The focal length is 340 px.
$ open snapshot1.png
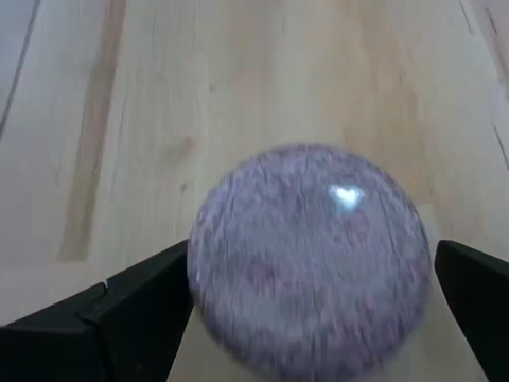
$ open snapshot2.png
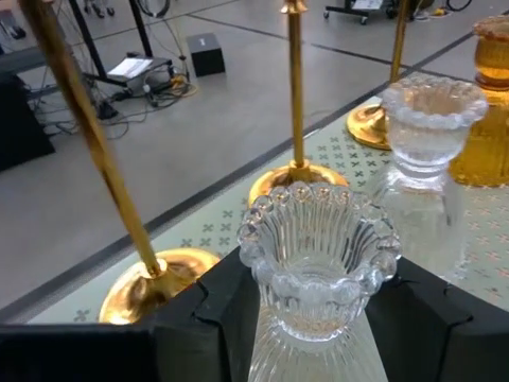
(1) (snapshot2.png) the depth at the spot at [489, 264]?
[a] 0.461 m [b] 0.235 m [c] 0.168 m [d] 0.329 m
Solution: c
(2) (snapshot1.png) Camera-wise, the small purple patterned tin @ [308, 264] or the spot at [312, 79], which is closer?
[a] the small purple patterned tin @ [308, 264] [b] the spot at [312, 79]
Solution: a
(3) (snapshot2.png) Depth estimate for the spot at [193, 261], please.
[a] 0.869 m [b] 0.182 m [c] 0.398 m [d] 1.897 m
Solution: b
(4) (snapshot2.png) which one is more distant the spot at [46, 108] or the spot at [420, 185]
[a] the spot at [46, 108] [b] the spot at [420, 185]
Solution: a
